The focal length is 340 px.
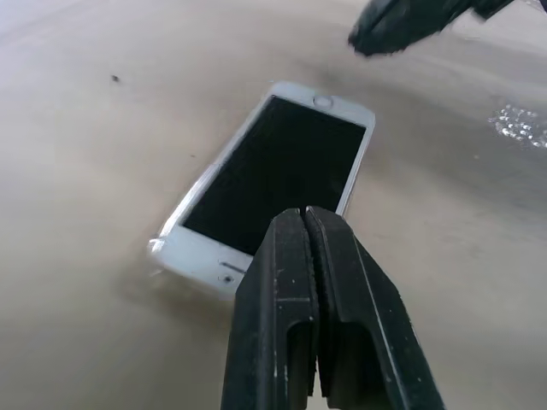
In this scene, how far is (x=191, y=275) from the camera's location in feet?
0.333

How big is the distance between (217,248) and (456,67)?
22.0cm

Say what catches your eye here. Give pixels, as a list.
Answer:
- clear plastic phone case [155,248]

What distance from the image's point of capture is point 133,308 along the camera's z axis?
0.314ft

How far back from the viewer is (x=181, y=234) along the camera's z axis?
0.360 ft

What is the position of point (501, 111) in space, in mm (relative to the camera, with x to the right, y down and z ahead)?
(139, -58, 204)

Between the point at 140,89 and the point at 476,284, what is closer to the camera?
the point at 476,284

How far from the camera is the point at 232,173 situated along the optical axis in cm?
13.1

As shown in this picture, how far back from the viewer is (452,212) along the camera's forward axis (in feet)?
0.462

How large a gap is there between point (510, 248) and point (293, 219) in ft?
0.333

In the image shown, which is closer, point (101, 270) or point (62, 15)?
point (101, 270)

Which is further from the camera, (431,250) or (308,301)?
(431,250)

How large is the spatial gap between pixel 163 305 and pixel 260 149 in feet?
0.241

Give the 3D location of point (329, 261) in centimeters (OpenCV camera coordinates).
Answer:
(1.1, 1.1, 6.6)

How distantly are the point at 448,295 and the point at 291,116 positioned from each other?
0.324ft

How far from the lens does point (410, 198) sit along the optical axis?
0.470ft

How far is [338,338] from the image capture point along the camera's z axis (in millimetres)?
57

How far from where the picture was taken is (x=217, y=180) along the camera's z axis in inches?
5.01
